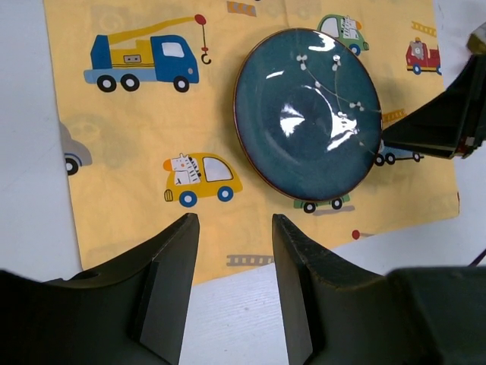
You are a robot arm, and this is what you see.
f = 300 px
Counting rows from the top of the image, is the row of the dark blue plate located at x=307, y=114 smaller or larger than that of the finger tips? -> smaller
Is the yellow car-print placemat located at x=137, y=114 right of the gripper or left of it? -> left
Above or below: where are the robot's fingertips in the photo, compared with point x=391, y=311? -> above
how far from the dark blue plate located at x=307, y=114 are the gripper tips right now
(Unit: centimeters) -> about 27.3 cm
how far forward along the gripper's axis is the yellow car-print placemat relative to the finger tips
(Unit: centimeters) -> about 17.5 cm
